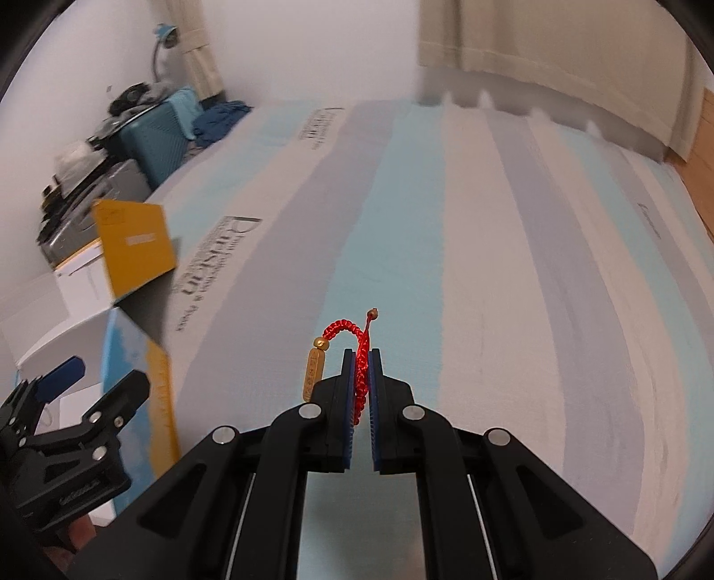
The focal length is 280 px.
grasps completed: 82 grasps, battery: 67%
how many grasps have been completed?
82 grasps have been completed.
In this picture, how far from the camera is point [287, 250], in centimetres? Round it. Digits only.
42
How far from the camera would you say point [454, 336] is, in centimetres? Round it. Digits only.
31
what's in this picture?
A black gripper holds a red braided cord with a gold-coloured piece above a striped bed-like surface, with a box and luggage off to the left.
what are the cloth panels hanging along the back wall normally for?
Covering a window
In this picture, how far from the camera is point [510, 393], in centimetres? Round it. Digits only.
25
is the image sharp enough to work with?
Mostly yes, the gripper is fairly clear, but the background is softer and the lighting is a bit dim.
Work out whether the striped bed cover near [491, 268] or the box near [134, 357] is the more distant one.
striped bed cover
